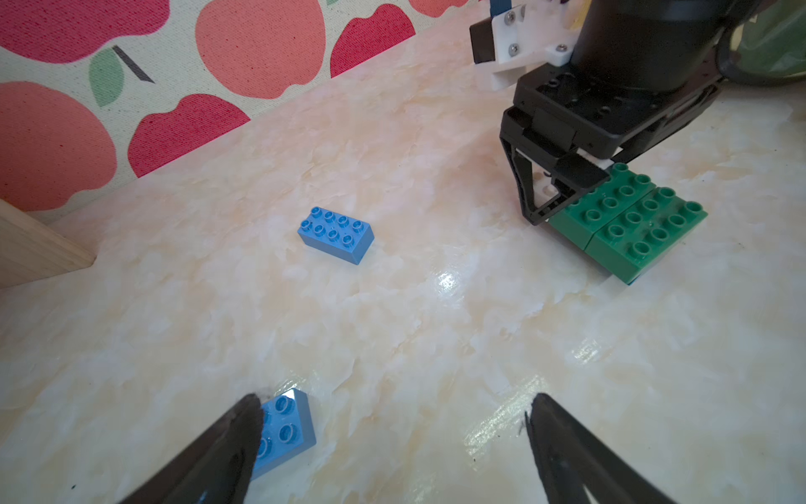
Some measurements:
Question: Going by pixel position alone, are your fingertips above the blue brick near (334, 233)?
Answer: No

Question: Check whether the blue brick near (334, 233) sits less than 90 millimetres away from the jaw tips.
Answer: No

